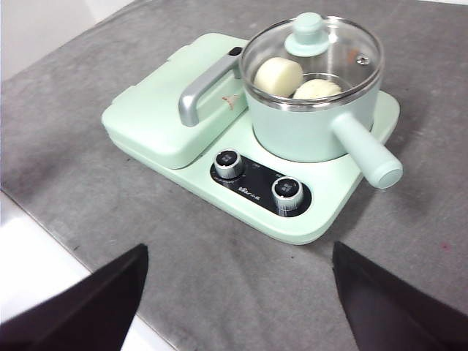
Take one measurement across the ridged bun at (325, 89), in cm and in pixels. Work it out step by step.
True size ≈ 5.0 cm
Endpoints: (297, 89), (341, 89)
Apparent size = 341 - 297 = 44 px
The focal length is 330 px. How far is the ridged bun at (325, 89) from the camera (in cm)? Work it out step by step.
Depth = focal length * true size / apparent size = 330 * 5.0 / 44 = 37.5 cm
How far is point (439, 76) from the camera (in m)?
0.53
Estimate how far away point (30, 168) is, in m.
0.56
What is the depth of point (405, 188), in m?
0.41
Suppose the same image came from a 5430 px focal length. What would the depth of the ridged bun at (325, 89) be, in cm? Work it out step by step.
Depth = focal length * true size / apparent size = 5430 * 5.0 / 44 = 617.0 cm
